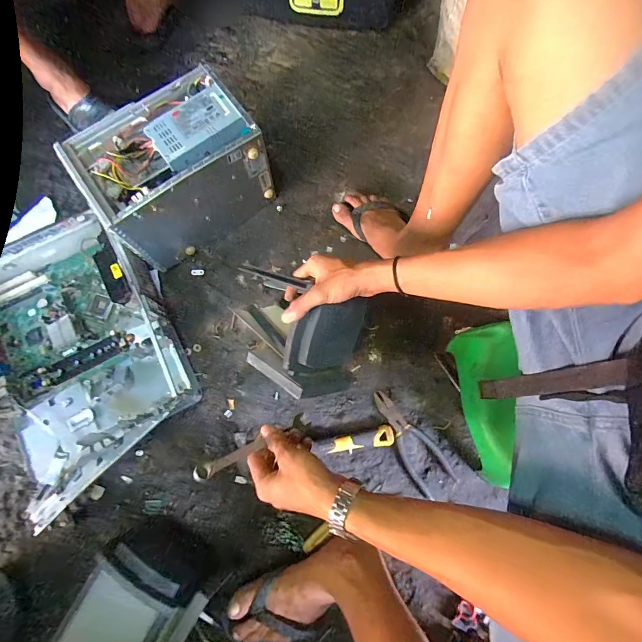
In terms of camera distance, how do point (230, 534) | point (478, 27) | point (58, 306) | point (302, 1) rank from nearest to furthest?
point (478, 27) → point (230, 534) → point (58, 306) → point (302, 1)

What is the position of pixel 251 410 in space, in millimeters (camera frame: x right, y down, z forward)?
(-128, 165, 661)

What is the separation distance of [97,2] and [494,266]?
990 millimetres

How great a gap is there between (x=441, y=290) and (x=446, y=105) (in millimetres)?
214

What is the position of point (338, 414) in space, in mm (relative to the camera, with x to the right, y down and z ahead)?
(32, 173, 662)

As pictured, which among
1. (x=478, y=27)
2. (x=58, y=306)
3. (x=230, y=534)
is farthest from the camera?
(x=58, y=306)

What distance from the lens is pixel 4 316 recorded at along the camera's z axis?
68.2 cm

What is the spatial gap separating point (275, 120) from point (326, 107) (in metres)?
0.12

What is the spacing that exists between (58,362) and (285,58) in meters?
0.82

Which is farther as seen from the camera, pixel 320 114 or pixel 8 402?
pixel 320 114

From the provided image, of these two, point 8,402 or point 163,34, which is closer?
point 8,402

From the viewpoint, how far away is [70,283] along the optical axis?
704 millimetres

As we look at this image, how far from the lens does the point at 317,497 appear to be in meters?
0.37

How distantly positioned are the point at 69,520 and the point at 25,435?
0.567ft

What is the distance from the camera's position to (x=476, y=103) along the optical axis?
0.39m

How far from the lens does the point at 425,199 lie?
0.52 m

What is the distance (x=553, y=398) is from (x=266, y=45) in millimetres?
932

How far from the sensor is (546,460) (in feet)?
1.18

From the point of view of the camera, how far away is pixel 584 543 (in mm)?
279

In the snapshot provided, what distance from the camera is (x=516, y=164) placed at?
37.5cm

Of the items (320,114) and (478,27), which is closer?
(478,27)

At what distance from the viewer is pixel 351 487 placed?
37.9 centimetres

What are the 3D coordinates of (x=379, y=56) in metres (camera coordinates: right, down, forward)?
(0.137, -0.616, 0.836)
